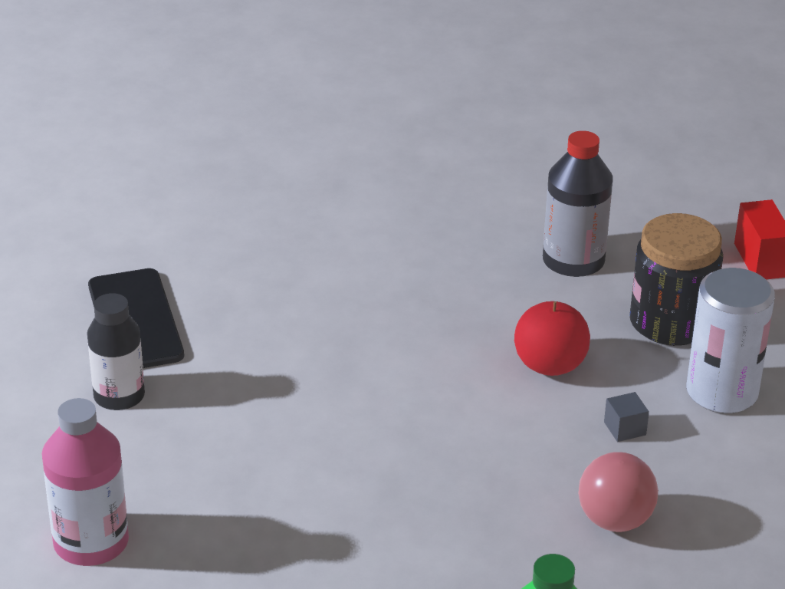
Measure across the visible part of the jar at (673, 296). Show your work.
True size ≈ 12.4 cm
Edge pixels: (667, 344), (685, 214)
Apparent size = √((685 - 667)² + (344 - 214)²) = 131 px
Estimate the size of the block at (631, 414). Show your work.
True size ≈ 4.3 cm
Edge pixels: (604, 421), (649, 411)
Apparent size = √((649 - 604)² + (421 - 411)²) = 46 px
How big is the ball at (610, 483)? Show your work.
True size ≈ 6.5 cm
Edge pixels: (590, 463), (646, 519)
Apparent size = √((646 - 590)² + (519 - 463)²) = 79 px
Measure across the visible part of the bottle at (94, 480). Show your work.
True size ≈ 6.2 cm
Edge pixels: (45, 485), (122, 478)
Apparent size = √((122 - 45)² + (485 - 478)²) = 77 px
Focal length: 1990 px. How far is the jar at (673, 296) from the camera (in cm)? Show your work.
Depth = focal length × true size / apparent size = 1990 × 12.4 / 131 = 188.4 cm
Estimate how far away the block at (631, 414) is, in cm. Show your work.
Depth = focal length × true size / apparent size = 1990 × 4.3 / 46 = 186.0 cm
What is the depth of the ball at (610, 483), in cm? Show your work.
Depth = focal length × true size / apparent size = 1990 × 6.5 / 79 = 163.7 cm
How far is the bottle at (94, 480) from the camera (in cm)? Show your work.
Depth = focal length × true size / apparent size = 1990 × 6.2 / 77 = 160.2 cm
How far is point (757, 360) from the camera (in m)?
1.777
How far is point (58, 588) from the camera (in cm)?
162.6
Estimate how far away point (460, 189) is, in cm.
208.9
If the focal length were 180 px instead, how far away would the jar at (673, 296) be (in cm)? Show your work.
Depth = focal length × true size / apparent size = 180 × 12.4 / 131 = 17.0 cm
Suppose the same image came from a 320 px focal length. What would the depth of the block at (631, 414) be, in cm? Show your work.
Depth = focal length × true size / apparent size = 320 × 4.3 / 46 = 29.9 cm
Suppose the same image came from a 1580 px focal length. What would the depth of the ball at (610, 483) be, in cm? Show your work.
Depth = focal length × true size / apparent size = 1580 × 6.5 / 79 = 130.0 cm
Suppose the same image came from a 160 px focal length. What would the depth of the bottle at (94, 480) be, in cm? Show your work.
Depth = focal length × true size / apparent size = 160 × 6.2 / 77 = 12.9 cm
